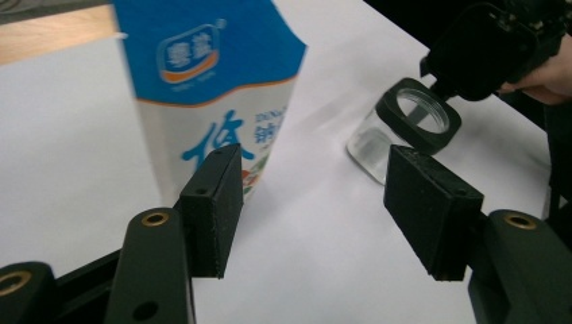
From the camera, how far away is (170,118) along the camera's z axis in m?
0.122

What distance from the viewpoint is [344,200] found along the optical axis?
0.955ft

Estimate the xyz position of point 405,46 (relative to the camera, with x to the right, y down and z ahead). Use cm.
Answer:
(21.2, -20.5, 51.7)

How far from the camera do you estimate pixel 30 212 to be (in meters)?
0.204

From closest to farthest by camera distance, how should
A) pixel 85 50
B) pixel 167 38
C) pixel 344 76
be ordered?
pixel 167 38
pixel 85 50
pixel 344 76

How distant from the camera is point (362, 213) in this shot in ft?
0.947

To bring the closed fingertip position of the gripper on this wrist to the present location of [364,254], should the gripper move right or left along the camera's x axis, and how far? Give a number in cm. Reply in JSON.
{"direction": "right", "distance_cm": 6.1}

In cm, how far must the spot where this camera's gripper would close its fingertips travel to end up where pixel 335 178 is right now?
19.6

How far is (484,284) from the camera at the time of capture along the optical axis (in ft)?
0.217

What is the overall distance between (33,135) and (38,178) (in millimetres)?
43

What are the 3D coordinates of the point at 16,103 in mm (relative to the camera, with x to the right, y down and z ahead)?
(-228, -50, 246)

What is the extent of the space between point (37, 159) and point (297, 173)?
0.216 metres

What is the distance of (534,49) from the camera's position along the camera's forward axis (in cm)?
25.3

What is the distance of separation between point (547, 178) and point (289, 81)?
1.513 ft

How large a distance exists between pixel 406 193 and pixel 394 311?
197 millimetres

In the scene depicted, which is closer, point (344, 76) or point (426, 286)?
point (426, 286)

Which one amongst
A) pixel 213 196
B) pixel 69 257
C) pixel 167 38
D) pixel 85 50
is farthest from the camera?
pixel 85 50

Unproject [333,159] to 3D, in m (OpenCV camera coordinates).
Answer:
(0.052, -0.002, 0.318)

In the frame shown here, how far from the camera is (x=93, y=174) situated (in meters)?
0.232

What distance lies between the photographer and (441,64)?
296mm

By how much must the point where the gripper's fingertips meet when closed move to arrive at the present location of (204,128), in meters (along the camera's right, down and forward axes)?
(-0.048, -0.018, 0.027)

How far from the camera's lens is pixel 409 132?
259 mm

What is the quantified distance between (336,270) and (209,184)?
7.92 inches

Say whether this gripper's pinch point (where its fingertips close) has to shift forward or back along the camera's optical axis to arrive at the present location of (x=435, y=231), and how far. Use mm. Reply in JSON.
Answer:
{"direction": "back", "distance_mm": 34}

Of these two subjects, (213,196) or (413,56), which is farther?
(413,56)

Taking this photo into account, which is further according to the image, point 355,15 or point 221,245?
point 355,15

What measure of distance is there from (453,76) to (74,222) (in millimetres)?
357
